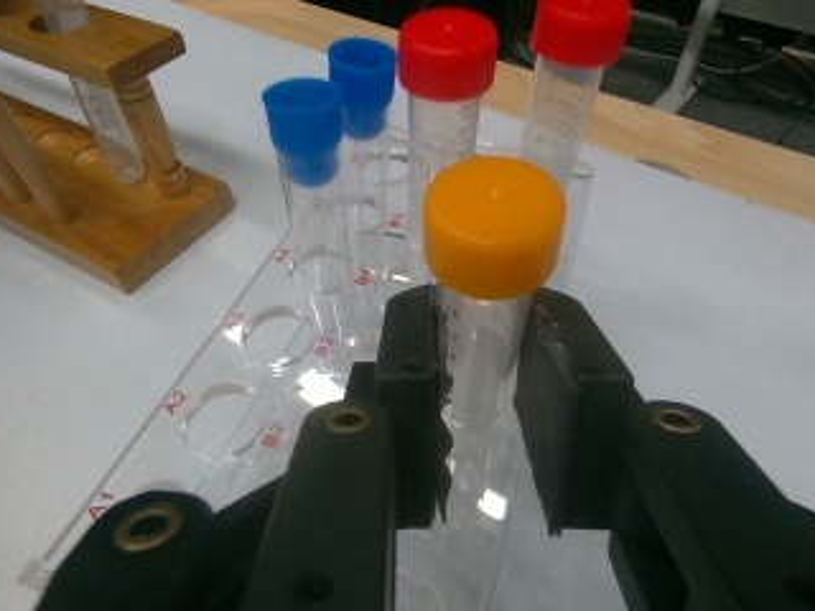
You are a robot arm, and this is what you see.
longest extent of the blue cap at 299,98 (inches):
0.9
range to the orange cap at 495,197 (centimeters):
6.7
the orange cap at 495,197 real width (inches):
0.6
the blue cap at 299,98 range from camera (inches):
4.5
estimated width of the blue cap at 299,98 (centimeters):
1.5
